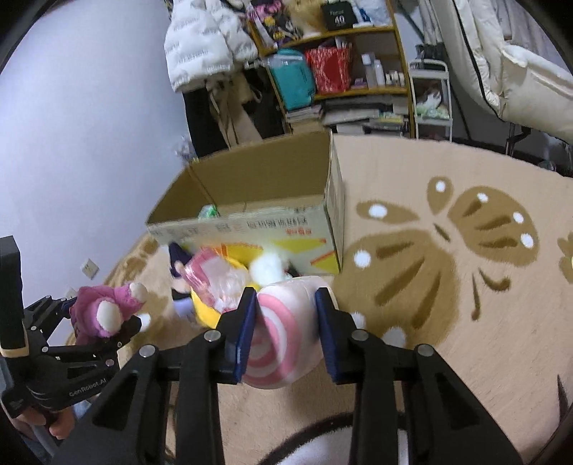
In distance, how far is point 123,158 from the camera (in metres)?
0.922

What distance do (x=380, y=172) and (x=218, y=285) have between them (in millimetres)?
320

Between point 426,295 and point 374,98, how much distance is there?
1.084m

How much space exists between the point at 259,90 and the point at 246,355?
4.481ft

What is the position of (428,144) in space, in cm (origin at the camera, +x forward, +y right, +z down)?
(38.5, 31.6, -20.6)

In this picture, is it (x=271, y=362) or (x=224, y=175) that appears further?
(x=224, y=175)

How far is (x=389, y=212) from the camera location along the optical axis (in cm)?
28.5

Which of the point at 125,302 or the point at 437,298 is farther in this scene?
the point at 437,298

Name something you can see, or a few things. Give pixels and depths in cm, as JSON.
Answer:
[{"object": "pink-and-white swirl cushion", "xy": [279, 343], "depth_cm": 9.2}]

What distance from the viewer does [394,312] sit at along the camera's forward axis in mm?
199

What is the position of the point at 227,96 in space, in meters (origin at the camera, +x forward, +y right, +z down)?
(0.982, -0.318, -0.758)

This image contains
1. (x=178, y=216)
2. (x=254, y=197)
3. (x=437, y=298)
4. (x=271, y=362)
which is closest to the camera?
(x=271, y=362)

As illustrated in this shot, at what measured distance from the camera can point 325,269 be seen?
247 mm

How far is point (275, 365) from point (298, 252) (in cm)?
14.6

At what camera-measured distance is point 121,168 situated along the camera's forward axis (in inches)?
36.56

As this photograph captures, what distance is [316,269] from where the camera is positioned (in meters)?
0.248

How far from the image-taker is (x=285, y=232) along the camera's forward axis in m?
0.204

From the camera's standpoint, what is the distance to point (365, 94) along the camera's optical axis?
868 millimetres
